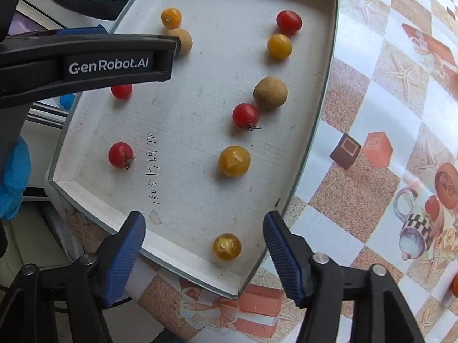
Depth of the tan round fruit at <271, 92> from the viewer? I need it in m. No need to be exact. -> 0.15 m.
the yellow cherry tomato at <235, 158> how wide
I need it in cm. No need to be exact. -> I'd say 2 cm.
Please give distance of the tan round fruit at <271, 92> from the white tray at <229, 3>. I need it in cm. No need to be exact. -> Around 13 cm.
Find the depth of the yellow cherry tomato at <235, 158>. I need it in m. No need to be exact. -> Estimated at 0.15 m.
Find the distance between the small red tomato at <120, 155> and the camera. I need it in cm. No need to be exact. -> Approximately 18 cm.
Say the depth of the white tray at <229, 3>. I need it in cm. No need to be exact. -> About 19 cm from the camera.
